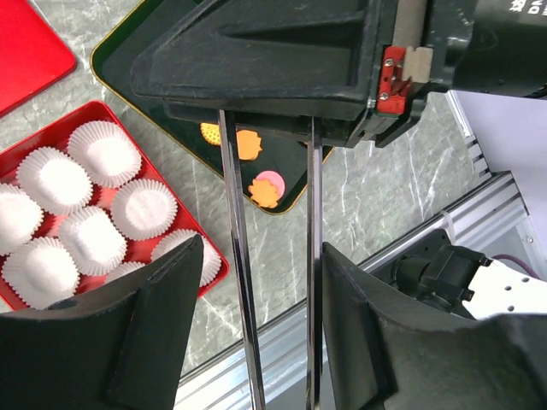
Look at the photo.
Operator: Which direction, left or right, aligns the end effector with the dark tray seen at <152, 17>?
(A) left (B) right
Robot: A
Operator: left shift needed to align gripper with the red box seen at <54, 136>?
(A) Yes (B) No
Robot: A
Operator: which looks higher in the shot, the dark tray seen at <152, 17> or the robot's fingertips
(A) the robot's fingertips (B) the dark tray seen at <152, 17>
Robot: B
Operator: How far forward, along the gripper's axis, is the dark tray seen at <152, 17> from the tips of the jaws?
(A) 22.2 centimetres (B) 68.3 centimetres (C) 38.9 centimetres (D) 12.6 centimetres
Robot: C
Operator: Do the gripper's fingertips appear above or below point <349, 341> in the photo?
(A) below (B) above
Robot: B
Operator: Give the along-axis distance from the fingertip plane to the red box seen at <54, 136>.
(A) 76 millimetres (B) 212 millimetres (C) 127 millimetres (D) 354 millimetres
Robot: B
